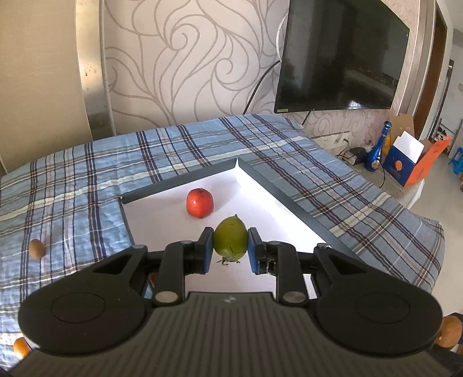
**Question:** Is the glossy round red fruit located at (x=200, y=202) too wide to grasp if the fingers open to 0.01m?
A) No
B) Yes
**Answer:** B

**Question:** What camera-frame translation would place the glossy round red fruit located at (x=200, y=202) exactly where the blue plaid cloth located at (x=87, y=180) is (left/right, up/down, forward/back)?
A) left: 0.201m, up: 0.027m, forward: 0.052m
B) left: 0.201m, down: 0.027m, forward: 0.052m
C) right: 0.201m, down: 0.027m, forward: 0.052m
D) right: 0.201m, up: 0.027m, forward: 0.052m
**Answer:** A

**Question:** Which way across the photo must the white tray located at (x=179, y=183) be dragged so that it reaches the blue plaid cloth located at (x=87, y=180)? Choose right or left.
A) right
B) left
**Answer:** B

**Question:** With the blue plaid cloth located at (x=87, y=180) as reference, choose right or left: where is the green fruit located at (x=230, y=243) in the image?
A) right
B) left
**Answer:** A

**Question:** Which way, up or down in the image, would the green fruit located at (x=230, y=243) have to slide to end up at the blue plaid cloth located at (x=87, y=180)?
A) down
B) up
**Answer:** B

**Question:** For the white tray located at (x=179, y=183) to reach the green fruit located at (x=230, y=243), which vertical direction in the image does it need to move?
A) up
B) down
**Answer:** B

